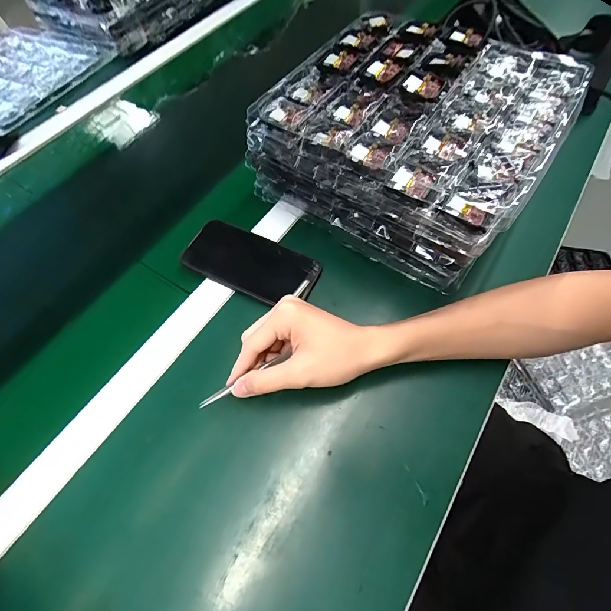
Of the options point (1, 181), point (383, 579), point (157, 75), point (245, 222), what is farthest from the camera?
point (245, 222)

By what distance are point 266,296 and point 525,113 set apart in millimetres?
328

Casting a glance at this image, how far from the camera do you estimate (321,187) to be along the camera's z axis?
37.1 centimetres

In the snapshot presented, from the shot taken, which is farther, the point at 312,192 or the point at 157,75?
the point at 157,75

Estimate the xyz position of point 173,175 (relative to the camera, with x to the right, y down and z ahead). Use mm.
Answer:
(-426, -419, 1115)

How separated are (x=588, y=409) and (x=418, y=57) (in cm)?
106.3

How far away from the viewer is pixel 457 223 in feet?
0.987

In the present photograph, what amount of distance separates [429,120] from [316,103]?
121mm

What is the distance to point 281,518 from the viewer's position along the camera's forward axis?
0.297 meters

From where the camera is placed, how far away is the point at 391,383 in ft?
1.125

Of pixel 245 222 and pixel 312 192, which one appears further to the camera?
pixel 245 222

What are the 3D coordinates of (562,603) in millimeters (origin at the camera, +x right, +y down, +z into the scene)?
(252, 292, 332)

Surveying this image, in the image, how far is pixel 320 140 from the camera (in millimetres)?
352

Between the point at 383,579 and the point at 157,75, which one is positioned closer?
the point at 383,579

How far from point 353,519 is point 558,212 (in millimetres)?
693

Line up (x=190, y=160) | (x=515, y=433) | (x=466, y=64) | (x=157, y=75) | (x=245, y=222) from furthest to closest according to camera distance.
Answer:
1. (x=245, y=222)
2. (x=190, y=160)
3. (x=157, y=75)
4. (x=515, y=433)
5. (x=466, y=64)

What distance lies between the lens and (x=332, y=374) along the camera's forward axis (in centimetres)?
30.1

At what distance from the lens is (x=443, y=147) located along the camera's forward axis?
33.2cm

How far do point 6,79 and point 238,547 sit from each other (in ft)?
2.679

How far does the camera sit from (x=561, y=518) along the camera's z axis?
379 mm

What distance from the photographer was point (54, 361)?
0.561 m

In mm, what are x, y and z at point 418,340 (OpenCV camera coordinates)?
(103, 32, 311)

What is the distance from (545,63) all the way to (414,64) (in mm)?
139
